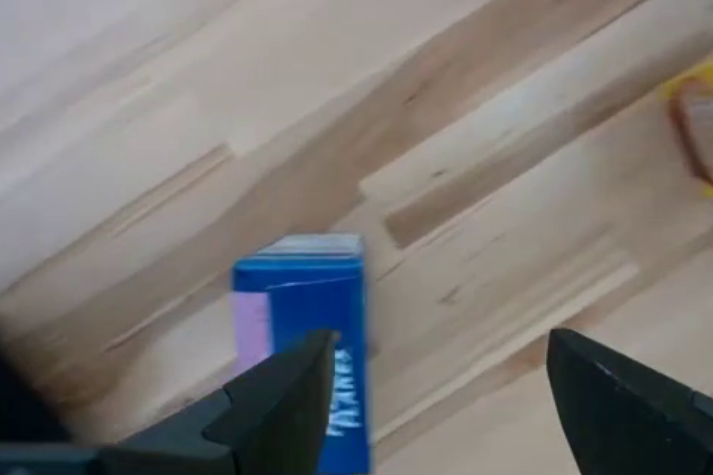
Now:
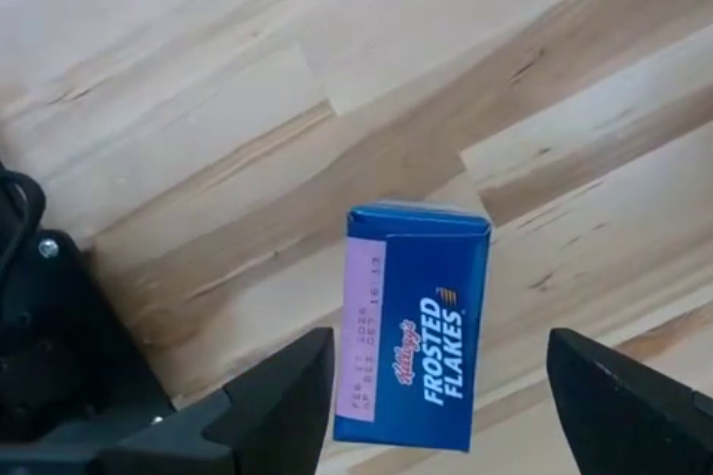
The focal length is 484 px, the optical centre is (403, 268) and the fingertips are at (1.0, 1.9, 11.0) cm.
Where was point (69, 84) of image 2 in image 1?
out of view
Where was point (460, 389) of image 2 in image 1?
[358, 419]
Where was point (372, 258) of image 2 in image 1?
[258, 309]
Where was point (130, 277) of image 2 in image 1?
[35, 337]
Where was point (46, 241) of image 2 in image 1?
out of view
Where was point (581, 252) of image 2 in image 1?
[483, 264]
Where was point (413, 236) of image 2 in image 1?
[292, 284]
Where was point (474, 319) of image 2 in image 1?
[361, 353]
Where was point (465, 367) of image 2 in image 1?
[359, 398]
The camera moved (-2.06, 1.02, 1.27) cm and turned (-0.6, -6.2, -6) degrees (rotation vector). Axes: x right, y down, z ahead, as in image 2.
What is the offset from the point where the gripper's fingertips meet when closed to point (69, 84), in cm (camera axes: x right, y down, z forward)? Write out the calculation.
Match in image 1: out of view, so can't triangulate
Estimated depth ≈ 25.1 cm
Right of the camera ≈ -17.6 cm
Down from the camera ≈ -9.7 cm
Offset = (right, down, depth) - fingertips = (-17.6, -9.7, 25.1) - (1.0, 1.9, 11.0) = (-18.6, -11.6, 14.1) cm
Between the fingers? no
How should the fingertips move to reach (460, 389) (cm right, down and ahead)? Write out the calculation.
Match in image 1: (358, 419)
Lens distortion: small
Corrected for the turn = (358, 419) rotated by (0.6, 6.2, 6) degrees = (395, 410)
Disparity in x = 395 - 460 = -65 px
Pixels from centre = 395 - 403 = -8 px
Depth = (focal length · move right - pixels from centre · move ahead) / disparity = (484 · (-2.06) - (-8) · 1.27) / (-65) = (-997.04 - (-10.16)) / (-65) = -986.88 / (-65) = 15.2 cm
Right of the camera = (x - centre x) · depth / focal length = (460 - 403) · 15.2 / 484 = 1.8 cm
Down from the camera = (y - centre y) · depth / focal length = (389 - 268) · 15.2 / 484 = 3.8 cm
Offset = (right, down, depth) - fingertips = (1.8, 3.8, 15.2) - (1.0, 1.9, 11.0) = (0.8, 1.9, 4.2) cm
Between the fingers? no
